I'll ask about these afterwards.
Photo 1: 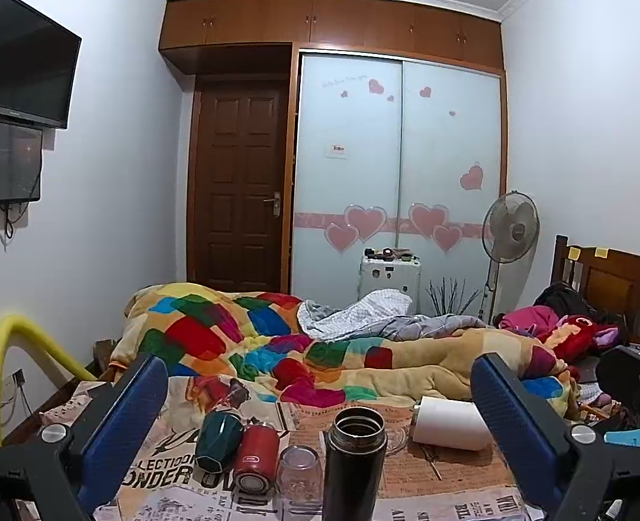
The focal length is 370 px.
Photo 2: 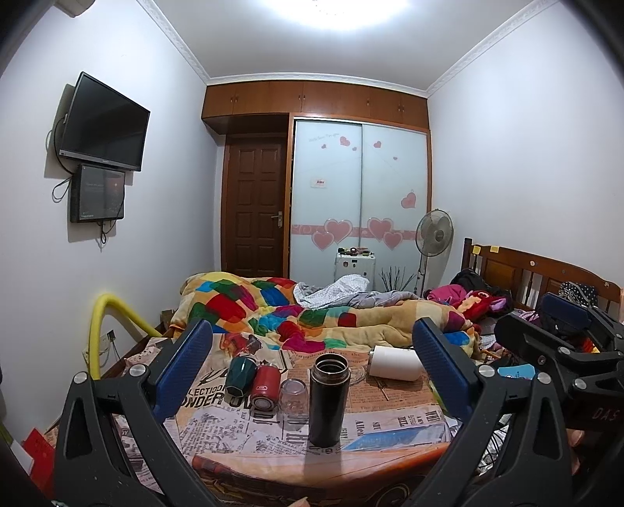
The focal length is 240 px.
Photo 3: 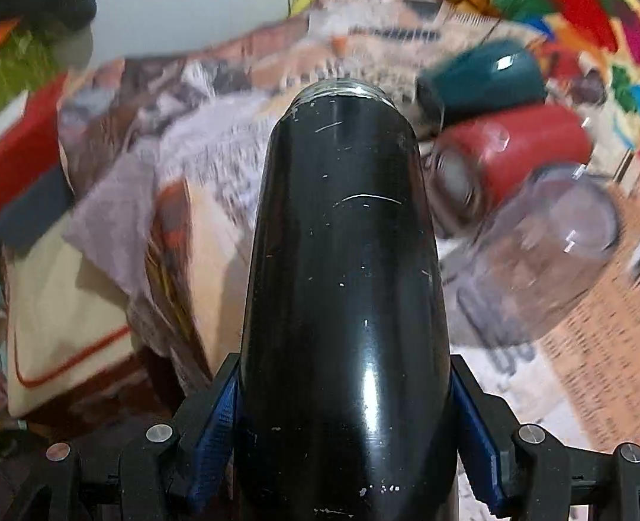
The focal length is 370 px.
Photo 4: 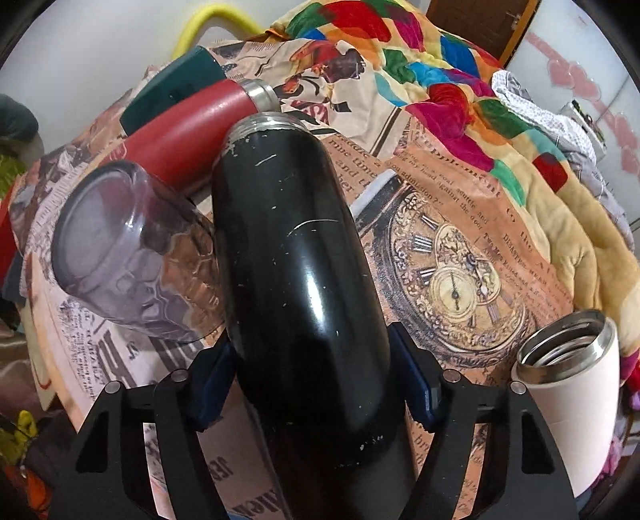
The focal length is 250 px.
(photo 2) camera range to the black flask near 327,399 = 0.32 m
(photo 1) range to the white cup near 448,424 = 0.53 m
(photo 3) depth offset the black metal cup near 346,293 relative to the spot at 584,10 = -0.32 m
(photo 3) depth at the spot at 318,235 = 0.09 m
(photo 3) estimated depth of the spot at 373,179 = 0.10 m
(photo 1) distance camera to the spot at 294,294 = 2.49 m
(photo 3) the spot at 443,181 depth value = 0.21 m
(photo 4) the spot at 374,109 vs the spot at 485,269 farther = the spot at 374,109
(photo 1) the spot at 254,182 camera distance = 2.95 m
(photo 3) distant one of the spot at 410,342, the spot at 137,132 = the spot at 137,132
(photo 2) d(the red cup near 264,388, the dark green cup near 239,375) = 0.08 m
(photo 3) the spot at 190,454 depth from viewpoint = 0.07 m
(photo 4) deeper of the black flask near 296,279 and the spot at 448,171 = the spot at 448,171
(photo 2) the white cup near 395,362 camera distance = 0.52 m
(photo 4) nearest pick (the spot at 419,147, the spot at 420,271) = the spot at 420,271
